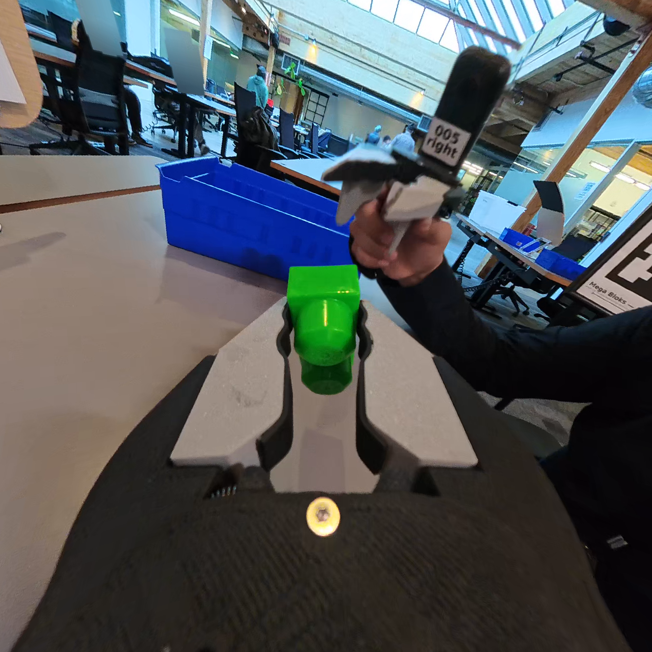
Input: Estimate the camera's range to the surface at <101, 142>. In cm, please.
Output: 286.7 centimetres.
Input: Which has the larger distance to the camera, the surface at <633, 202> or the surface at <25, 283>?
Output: The surface at <633, 202> is farther.
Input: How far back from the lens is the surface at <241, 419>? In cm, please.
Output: Approximately 7.2 centimetres.
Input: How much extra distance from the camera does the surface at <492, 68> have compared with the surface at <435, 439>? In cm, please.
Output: 14.2 centimetres farther.
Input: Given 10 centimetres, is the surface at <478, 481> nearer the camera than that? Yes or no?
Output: Yes
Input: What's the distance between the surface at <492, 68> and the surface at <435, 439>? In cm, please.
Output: Looks like 28.5 centimetres.
